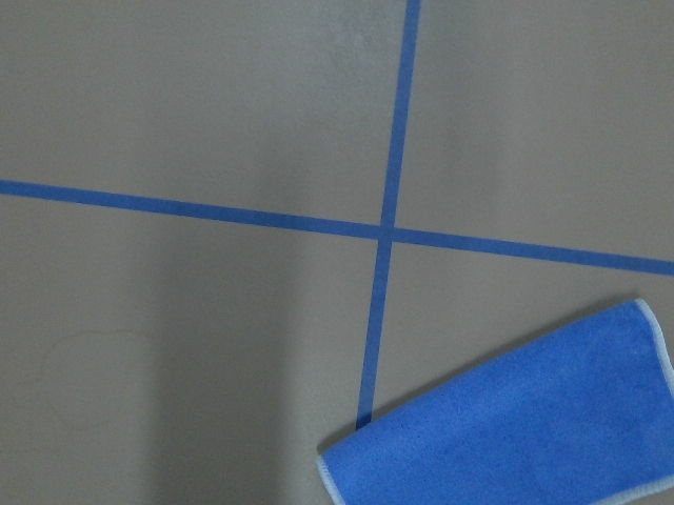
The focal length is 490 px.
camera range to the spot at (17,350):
34 centimeters
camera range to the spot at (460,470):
34 centimeters
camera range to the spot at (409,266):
34 centimeters
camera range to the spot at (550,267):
34 centimeters
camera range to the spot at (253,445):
34 centimeters
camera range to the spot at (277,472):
34 centimeters
